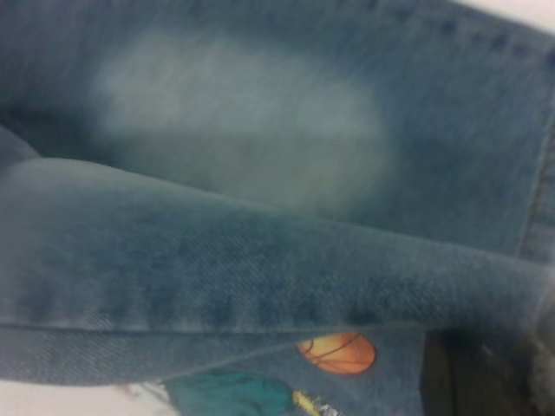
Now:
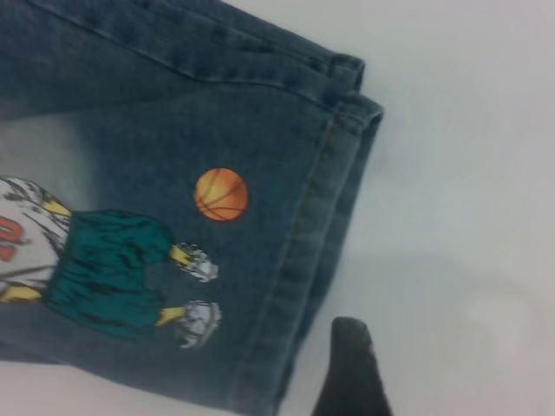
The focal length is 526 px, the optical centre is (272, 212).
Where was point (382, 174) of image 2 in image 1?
out of view
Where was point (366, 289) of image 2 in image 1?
out of view
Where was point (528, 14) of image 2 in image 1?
out of view
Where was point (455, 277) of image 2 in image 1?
out of view
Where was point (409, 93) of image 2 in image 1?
out of view
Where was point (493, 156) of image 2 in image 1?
out of view
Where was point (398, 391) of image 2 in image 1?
out of view
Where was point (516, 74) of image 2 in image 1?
out of view
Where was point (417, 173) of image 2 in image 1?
out of view
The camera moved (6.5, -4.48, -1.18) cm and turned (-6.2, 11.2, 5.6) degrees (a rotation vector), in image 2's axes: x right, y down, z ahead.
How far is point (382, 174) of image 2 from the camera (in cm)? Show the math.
Same point in image 1: out of view, so can't triangulate
Estimated depth ≈ 30.8 cm
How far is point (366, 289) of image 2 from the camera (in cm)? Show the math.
Same point in image 1: out of view, so can't triangulate
Estimated depth ≈ 29.6 cm
